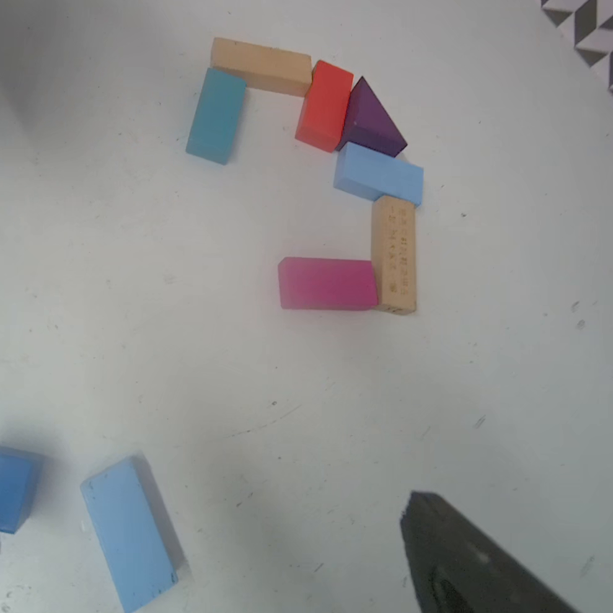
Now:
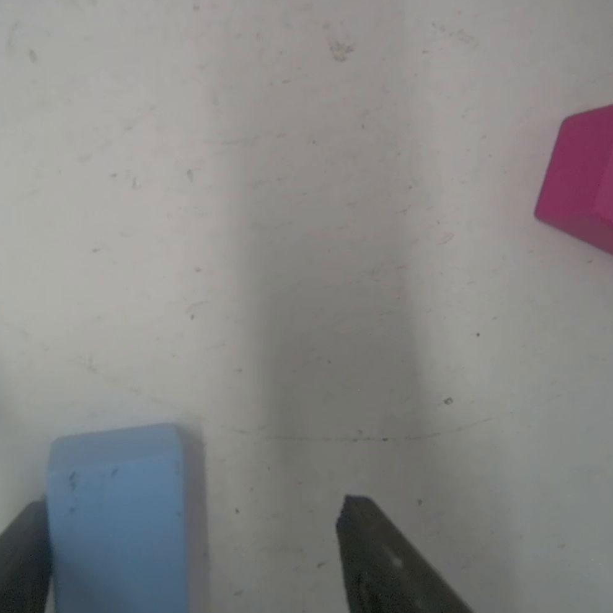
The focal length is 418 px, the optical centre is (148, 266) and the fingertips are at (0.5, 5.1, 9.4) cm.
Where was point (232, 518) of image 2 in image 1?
[185, 490]
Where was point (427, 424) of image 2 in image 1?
[267, 417]
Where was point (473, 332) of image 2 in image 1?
[273, 367]
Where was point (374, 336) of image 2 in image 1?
[225, 384]
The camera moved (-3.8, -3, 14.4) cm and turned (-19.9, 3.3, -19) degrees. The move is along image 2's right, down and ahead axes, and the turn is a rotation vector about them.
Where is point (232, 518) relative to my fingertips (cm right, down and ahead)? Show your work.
In image 1: (185, 490)
Lens distortion: small
Without the rotation = (185, 490) rotated by (19.9, -3.3, 19) degrees = (114, 325)
Shift in y = 325 - 518 = -193 px
Pixels from centre = 325 - 266 = 59 px
Depth = (focal length * move down - pixels from centre * move ahead) / shift = (418 * (-3) - 59 * 14.4) / (-193) = (-1254 - 849.6) / (-193) = -2103.6 / (-193) = 10.9 cm
Right of the camera ≈ 2.2 cm
Down from the camera ≈ 6.1 cm
From the fingertips = (right, down, depth) - fingertips = (2.2, 6.1, 10.9) - (0.5, 5.1, 9.4) = (1.7, 1.0, 1.5) cm
Would the fingertips close on that exact spot? maybe
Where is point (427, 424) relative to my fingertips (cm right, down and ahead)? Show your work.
In image 1: (267, 417)
Lens distortion: small
Without the rotation = (267, 417) rotated by (19.9, -3.3, 19) degrees = (206, 291)
Shift in x = 206 - 427 = -221 px
Pixels from centre = 206 - 148 = 58 px
Depth = (focal length * move right - pixels from centre * move ahead) / shift = (418 * (-3.8) - 58 * 14.4) / (-221) = (-1588.4 - 835.2) / (-221) = -2423.6 / (-221) = 11.0 cm
Right of the camera ≈ 7.3 cm
Down from the camera ≈ 3.9 cm
From the fingertips = (right, down, depth) - fingertips = (7.3, 3.9, 11.0) - (0.5, 5.1, 9.4) = (6.8, -1.2, 1.6) cm
Would the fingertips close on that exact spot? no
